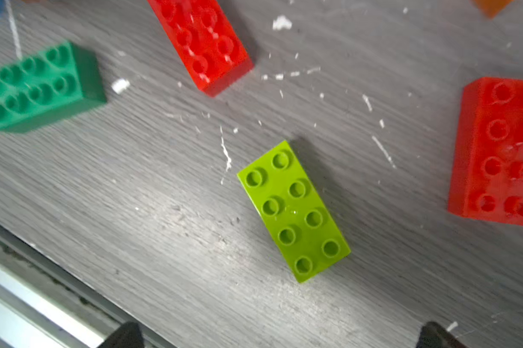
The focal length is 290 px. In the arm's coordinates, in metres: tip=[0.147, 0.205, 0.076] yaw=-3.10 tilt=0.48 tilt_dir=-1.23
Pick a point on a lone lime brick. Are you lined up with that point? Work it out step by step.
Lone lime brick: pixel (292, 211)
Spot straight below the gripper: (302, 277)
Error right in the image ≈ -0.005 m
Error up in the image ≈ 0.031 m
Image right, in the arm's axes = (cos(yaw), sin(yaw)) = (cos(-3.10), sin(-3.10)) = (-0.999, -0.042)
Image up, in the arm's axes = (-sin(yaw), cos(yaw)) = (0.042, -0.999)
Move = error right * image right + error up * image up = -0.005 * (-0.999, -0.042) + 0.031 * (0.042, -0.999) = (0.006, -0.031) m
Target = tip + move = (0.147, 0.205) + (0.006, -0.031) = (0.153, 0.174) m
Length of the move = sqrt(0.006^2 + (-0.031)^2) = 0.032 m
Lined up (within 0.02 m)? 0.032 >= 0.02, so no
